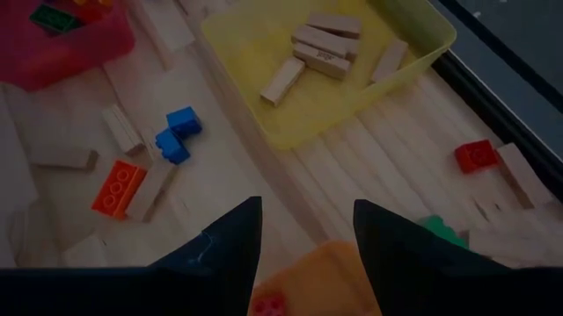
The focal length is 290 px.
What is the fingertip distance to the wooden Jenga block located at x=343, y=25?
[1] 763 mm
[2] 524 mm
[3] 360 mm
[4] 247 mm
Answer: [3]
how far from the plain wooden block located at x=534, y=196 are the gripper tips right now
[1] 345 mm
[2] 579 mm
[3] 206 mm
Answer: [1]
